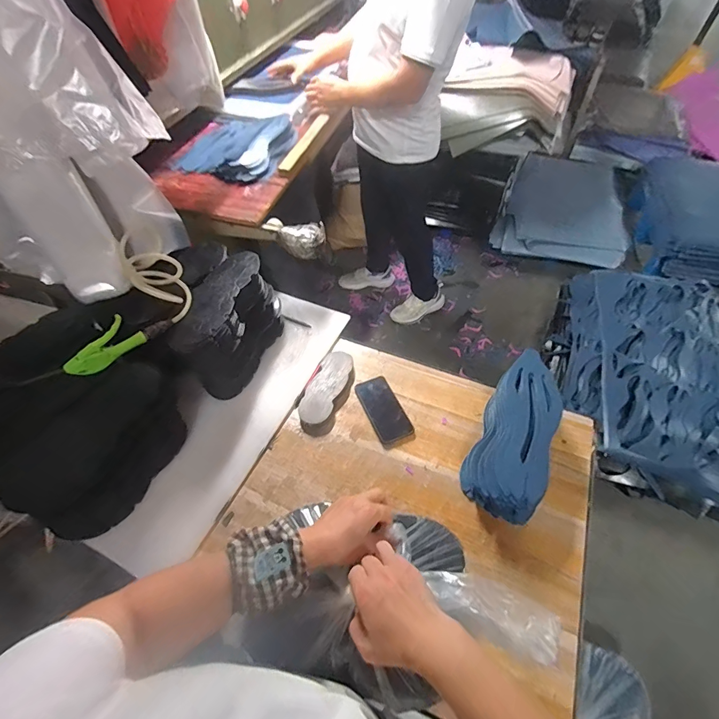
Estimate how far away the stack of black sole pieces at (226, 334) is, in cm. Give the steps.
Opposite edges: (186, 368), (272, 286)
Physical span across the view ≈ 26.1 cm
Span in pixels = √((272 − 186)² + (368 − 286)²) = 119 px
Focal length ≈ 400 px
Depth = focal length × physical span ÷ span in pixels = 400 × 26.1 ÷ 119 = 87.7 cm
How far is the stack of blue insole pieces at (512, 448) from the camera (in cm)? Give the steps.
Opposite edges: (539, 354), (477, 506)
Physical span across the view ≈ 31.8 cm
Span in pixels = √((539 − 477)² + (506 − 354)²) = 164 px
Depth = focal length × physical span ÷ span in pixels = 400 × 31.8 ÷ 164 = 77.6 cm
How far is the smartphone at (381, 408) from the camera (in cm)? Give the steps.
Opposite edges: (367, 380), (401, 443)
Physical span across the view ≈ 16.0 cm
Span in pixels = √((401 − 367)² + (443 − 380)²) = 72 px
Depth = focal length × physical span ÷ span in pixels = 400 × 16.0 ÷ 72 = 88.9 cm
